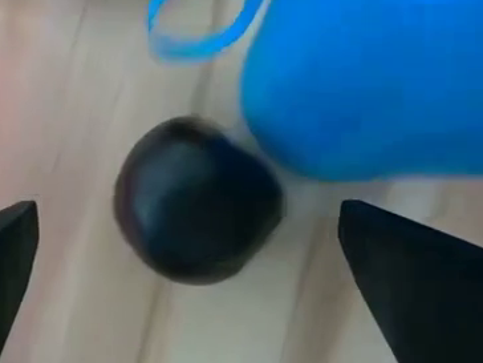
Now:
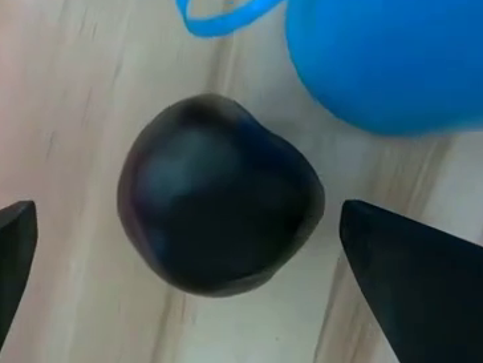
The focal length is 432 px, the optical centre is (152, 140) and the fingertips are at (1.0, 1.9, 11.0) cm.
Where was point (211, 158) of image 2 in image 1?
[194, 165]
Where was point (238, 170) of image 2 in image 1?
[216, 176]
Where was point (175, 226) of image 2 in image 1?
[163, 222]
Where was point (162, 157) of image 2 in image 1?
[152, 165]
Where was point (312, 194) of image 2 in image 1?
[274, 194]
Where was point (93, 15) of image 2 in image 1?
[96, 54]
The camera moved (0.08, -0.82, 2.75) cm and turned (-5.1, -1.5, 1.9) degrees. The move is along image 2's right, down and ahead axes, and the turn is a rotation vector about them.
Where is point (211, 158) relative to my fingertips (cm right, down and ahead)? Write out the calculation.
In image 1: (194, 165)
Lens distortion: small
Without the rotation = (194, 165) rotated by (5.1, 1.5, -1.9) degrees = (206, 125)
Disparity in y = 125 - 158 = -33 px
Pixels from centre = 125 - 140 = -15 px
Depth = (focal length * move down - pixels from centre * move ahead) / disparity = (432 * (-0.82) - (-15) * 2.75) / (-33) = (-354.24 - (-41.25)) / (-33) = -312.99 / (-33) = 9.5 cm
Right of the camera = (x - centre x) * depth / focal length = (211 - 152) * 9.5 / 432 = 1.3 cm
Down from the camera = (y - centre y) * depth / focal length = (158 - 140) * 9.5 / 432 = 0.4 cm
Offset = (right, down, depth) - fingertips = (1.3, 0.4, 9.5) - (1.0, 1.9, 11.0) = (0.3, -1.5, -1.5) cm
Would the fingertips close on that exact spot? no
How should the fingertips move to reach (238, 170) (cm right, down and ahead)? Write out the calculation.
In image 1: (216, 176)
Lens distortion: small
Without the rotation = (216, 176) rotated by (5.1, 1.5, -1.9) degrees = (228, 135)
Disparity in y = 135 - 170 = -35 px
Pixels from centre = 135 - 140 = -5 px
Depth = (focal length * move down - pixels from centre * move ahead) / disparity = (432 * (-0.82) - (-5) * 2.75) / (-35) = (-354.24 - (-13.75)) / (-35) = -340.49 / (-35) = 9.7 cm
Right of the camera = (x - centre x) * depth / focal length = (238 - 152) * 9.7 / 432 = 1.9 cm
Down from the camera = (y - centre y) * depth / focal length = (170 - 140) * 9.7 / 432 = 0.7 cm
Offset = (right, down, depth) - fingertips = (1.9, 0.7, 9.7) - (1.0, 1.9, 11.0) = (0.9, -1.2, -1.3) cm
Would the fingertips close on that exact spot? maybe
